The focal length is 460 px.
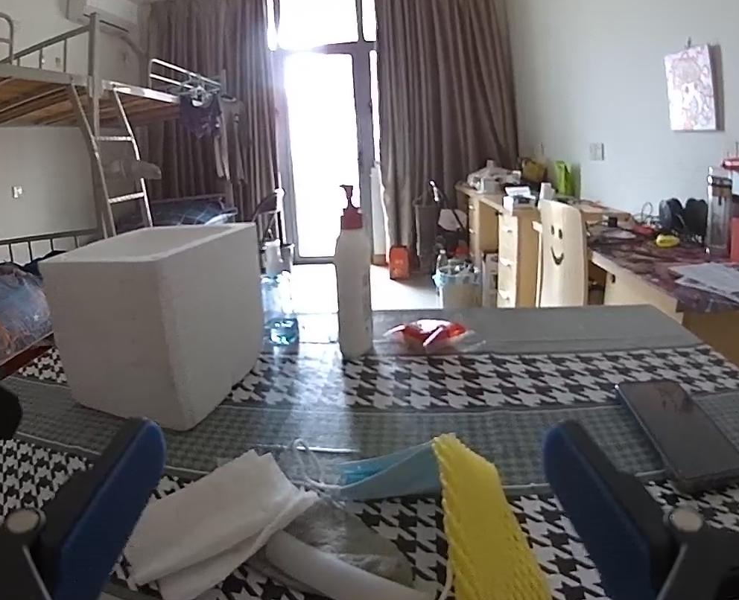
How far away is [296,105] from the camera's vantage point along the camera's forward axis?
12.669 feet

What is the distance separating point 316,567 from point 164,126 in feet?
14.533

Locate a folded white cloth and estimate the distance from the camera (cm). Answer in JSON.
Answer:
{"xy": [218, 522], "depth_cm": 24.5}

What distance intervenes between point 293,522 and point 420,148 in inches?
150.24

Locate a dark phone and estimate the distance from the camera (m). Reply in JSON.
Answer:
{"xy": [683, 444], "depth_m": 0.295}

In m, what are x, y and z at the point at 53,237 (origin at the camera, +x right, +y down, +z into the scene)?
(-1.695, -0.329, 2.012)

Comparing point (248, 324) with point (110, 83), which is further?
point (110, 83)

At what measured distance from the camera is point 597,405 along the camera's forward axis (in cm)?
39.6

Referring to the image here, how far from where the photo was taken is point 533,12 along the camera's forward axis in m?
2.706

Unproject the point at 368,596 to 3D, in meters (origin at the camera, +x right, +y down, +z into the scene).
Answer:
(0.001, 0.149, 0.195)

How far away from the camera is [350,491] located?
11.30 inches

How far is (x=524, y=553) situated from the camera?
0.714 feet

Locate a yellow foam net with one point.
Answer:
[490,537]

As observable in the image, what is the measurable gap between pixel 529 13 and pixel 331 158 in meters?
2.156

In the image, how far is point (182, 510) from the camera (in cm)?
25.2

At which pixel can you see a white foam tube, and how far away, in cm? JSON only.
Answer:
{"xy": [345, 578], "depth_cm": 20.9}

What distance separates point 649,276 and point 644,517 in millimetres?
924

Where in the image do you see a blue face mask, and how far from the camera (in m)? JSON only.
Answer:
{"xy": [389, 474], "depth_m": 0.284}

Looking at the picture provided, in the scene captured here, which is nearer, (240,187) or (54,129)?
(54,129)

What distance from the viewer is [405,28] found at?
3463 mm

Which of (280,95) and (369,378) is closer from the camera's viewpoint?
(369,378)

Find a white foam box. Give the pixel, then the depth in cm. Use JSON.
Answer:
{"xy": [155, 314], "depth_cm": 34.4}

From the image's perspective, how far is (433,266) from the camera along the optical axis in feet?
11.752
